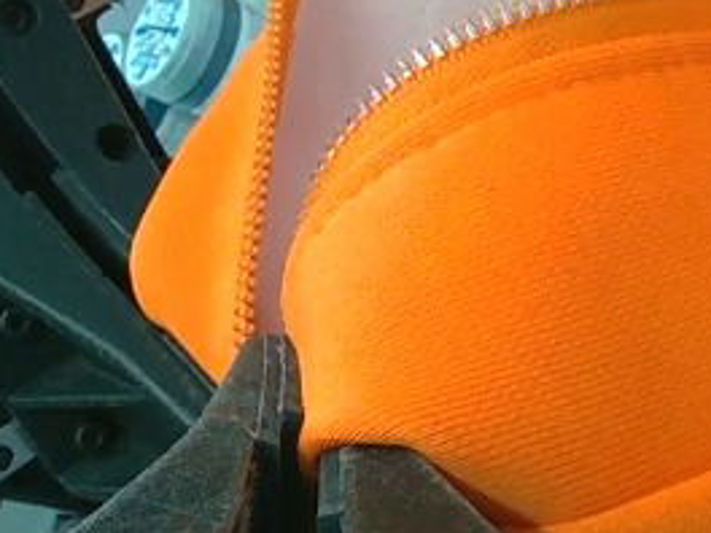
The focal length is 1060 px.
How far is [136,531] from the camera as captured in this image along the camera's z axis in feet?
0.276

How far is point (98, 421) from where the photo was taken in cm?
22.1

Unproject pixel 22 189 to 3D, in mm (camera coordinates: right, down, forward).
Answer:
(-65, -15, 207)

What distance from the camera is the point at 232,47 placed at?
0.527 m

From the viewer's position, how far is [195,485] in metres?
0.096

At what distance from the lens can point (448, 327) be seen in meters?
0.132

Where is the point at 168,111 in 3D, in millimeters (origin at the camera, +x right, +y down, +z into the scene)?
(-98, -81, 555)

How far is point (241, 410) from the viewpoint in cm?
12.1

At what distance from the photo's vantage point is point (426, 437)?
0.405 ft

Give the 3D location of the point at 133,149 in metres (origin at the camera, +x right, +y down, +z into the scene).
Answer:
(-0.044, -0.023, 0.211)

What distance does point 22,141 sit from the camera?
0.208 meters

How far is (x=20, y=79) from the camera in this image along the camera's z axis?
206 mm
